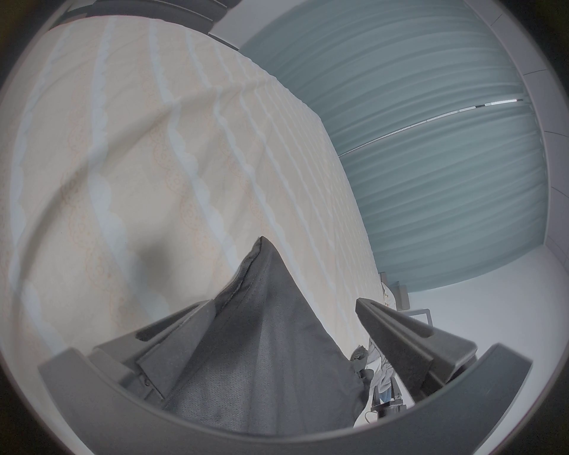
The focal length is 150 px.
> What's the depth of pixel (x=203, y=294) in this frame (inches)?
4.1
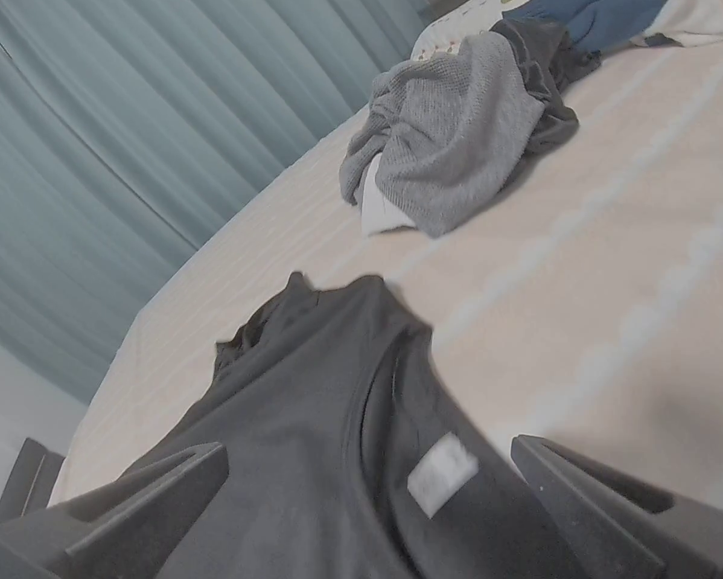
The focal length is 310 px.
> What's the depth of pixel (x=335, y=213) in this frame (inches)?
16.5
